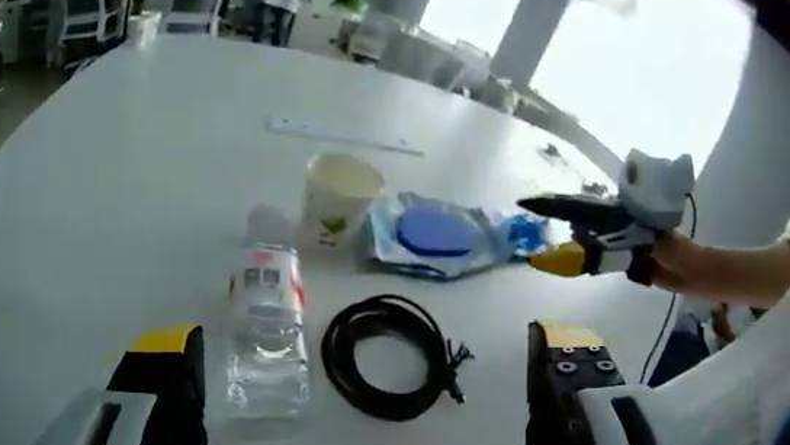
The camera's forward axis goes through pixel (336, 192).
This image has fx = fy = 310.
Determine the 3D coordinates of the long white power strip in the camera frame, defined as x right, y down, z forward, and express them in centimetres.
-2.3, -10.5, 52.3

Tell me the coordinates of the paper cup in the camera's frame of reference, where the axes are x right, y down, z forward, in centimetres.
-1.5, 0.2, 25.5

